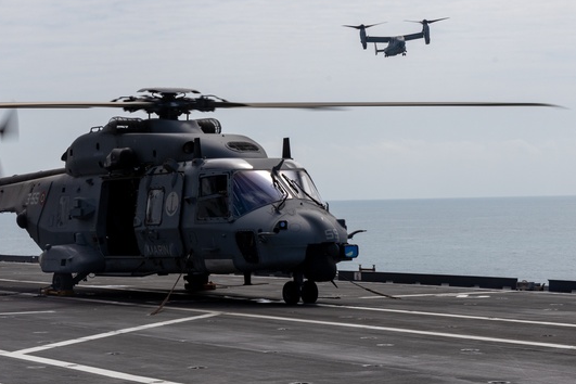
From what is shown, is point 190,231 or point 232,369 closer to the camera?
point 232,369

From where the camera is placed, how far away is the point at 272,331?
21484mm

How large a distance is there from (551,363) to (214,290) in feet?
54.1

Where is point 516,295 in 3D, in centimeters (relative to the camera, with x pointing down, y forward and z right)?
(276, 3054, 605)

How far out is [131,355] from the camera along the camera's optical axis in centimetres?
1809

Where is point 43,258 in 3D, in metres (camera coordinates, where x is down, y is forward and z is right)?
(1.86, 31.13, -6.81)

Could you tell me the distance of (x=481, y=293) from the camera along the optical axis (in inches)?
1239

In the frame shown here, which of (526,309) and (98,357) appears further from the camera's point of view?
(526,309)

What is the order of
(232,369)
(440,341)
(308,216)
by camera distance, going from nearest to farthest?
(232,369), (440,341), (308,216)

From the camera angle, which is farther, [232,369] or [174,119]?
[174,119]

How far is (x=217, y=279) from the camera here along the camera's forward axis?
37977 mm

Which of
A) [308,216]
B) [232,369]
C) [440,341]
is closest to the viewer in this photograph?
[232,369]

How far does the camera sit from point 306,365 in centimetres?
1667

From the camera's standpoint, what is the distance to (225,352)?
18.4 m

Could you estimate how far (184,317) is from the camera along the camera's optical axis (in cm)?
2479

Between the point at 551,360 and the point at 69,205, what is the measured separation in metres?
17.1

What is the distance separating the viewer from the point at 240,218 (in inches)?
1025

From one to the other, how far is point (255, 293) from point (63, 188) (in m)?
6.13

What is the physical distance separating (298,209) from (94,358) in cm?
925

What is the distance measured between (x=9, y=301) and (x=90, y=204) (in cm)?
340

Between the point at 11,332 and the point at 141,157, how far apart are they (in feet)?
27.4

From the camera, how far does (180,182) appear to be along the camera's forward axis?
27.6m

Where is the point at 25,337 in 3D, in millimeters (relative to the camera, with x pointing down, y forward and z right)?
(2723, 20737, -4891)
